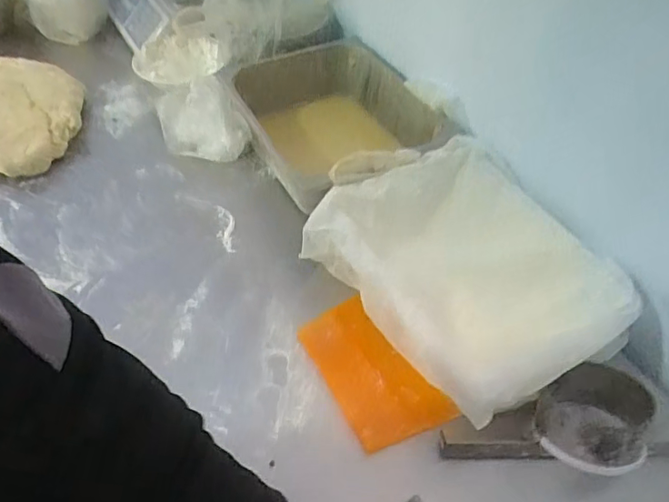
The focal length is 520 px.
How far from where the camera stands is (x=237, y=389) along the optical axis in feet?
1.925

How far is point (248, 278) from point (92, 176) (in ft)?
1.216

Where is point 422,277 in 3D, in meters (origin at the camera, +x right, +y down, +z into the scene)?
(0.107, 0.033, 0.631)

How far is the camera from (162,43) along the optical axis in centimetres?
106.0

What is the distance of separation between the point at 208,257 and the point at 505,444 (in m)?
0.445

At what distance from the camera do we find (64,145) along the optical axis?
2.923 ft

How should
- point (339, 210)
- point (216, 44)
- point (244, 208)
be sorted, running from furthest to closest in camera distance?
point (216, 44), point (244, 208), point (339, 210)

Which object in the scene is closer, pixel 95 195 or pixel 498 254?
pixel 498 254

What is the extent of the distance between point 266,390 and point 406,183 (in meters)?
0.315

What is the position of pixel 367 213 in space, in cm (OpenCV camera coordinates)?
(4.2, -4.8, 66.0)

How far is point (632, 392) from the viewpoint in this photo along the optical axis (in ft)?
1.769

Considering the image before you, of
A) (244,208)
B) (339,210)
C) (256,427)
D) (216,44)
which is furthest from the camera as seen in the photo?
(216,44)

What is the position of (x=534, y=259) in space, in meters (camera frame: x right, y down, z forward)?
(0.236, 0.010, 0.614)

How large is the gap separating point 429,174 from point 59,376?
21.36 inches

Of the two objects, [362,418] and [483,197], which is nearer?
[362,418]

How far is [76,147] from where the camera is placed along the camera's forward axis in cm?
90.9

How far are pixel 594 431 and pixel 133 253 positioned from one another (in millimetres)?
602

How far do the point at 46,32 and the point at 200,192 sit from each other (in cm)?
67.7

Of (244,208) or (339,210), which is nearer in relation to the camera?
(339,210)

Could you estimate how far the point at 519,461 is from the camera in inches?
21.54

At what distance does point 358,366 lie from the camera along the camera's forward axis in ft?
1.958

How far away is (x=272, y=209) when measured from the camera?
772 mm

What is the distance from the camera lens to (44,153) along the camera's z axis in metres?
0.869
